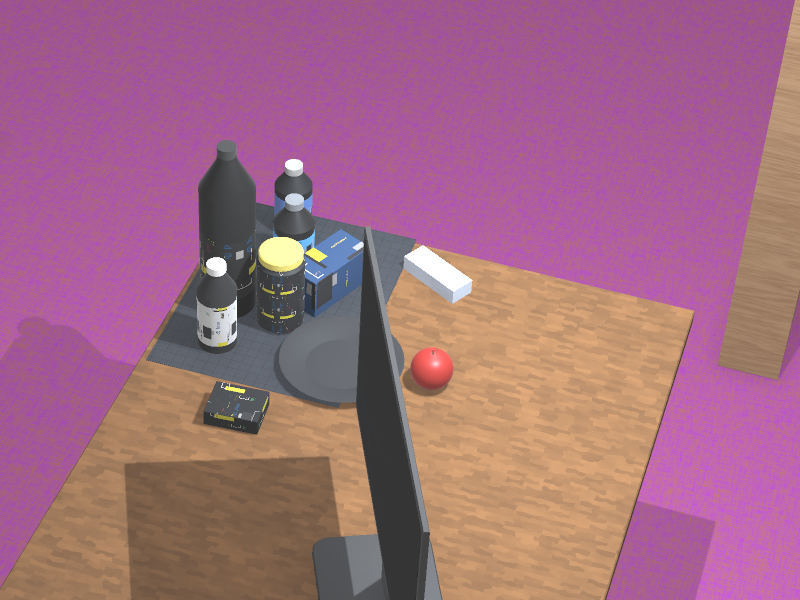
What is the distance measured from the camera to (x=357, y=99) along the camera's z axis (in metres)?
5.07

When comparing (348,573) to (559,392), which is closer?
(348,573)

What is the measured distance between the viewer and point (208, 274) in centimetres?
307.4

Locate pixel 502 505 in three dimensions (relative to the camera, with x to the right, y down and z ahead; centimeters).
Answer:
(14.9, 29.8, 294.3)

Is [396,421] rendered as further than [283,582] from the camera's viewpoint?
No

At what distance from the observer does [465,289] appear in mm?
3270

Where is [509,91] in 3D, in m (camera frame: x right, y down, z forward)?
(0.277, -0.528, 5.127)

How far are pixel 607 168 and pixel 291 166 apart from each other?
175.6cm

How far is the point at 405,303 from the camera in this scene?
3.26 m

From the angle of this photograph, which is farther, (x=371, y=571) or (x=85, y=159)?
(x=85, y=159)

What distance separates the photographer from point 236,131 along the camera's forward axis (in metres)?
4.95

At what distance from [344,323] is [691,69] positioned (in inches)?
90.40

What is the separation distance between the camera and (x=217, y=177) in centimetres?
304.9

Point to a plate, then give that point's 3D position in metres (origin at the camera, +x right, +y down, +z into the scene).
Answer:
(326, 358), at (-0.114, 0.091, 3.149)

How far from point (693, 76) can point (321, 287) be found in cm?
227.3

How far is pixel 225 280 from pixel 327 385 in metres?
0.22

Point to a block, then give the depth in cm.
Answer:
[437,274], 327.6 cm

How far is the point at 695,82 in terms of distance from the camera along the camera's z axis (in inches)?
204.55

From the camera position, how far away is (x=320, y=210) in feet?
15.54
